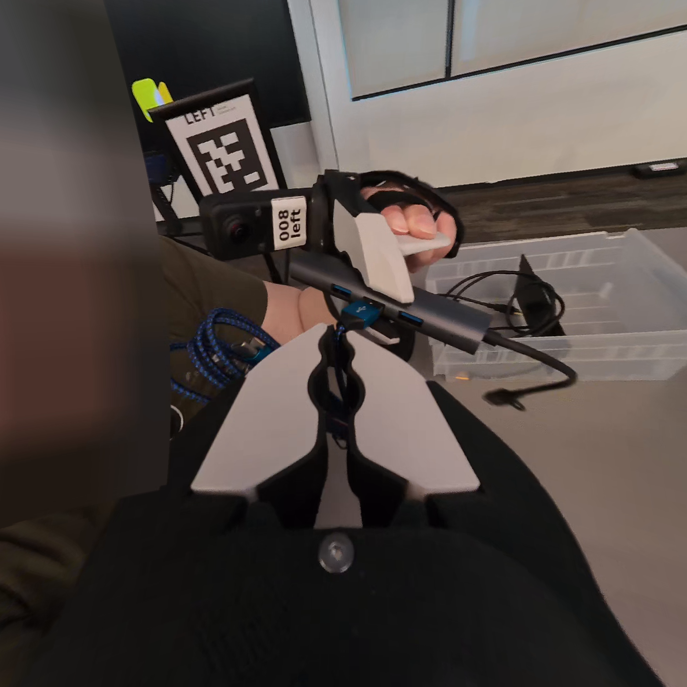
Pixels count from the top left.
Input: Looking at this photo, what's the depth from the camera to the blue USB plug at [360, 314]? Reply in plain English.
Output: Relative to the camera, the blue USB plug at [360, 314] sits at a depth of 14.0 cm.
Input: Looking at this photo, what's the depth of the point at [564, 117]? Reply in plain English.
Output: Relative to the camera, the point at [564, 117] sits at a depth of 214.0 cm.
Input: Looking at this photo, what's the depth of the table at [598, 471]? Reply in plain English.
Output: Relative to the camera, the table at [598, 471] sits at a depth of 32.2 cm.
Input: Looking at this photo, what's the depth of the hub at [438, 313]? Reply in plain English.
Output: Relative to the camera, the hub at [438, 313] sits at a depth of 13.7 cm.
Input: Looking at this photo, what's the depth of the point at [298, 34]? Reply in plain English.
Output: Relative to the camera, the point at [298, 34] sits at a depth of 205.0 cm.
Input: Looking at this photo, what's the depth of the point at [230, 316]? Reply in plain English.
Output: Relative to the camera, the point at [230, 316] sits at a depth of 13.1 cm.
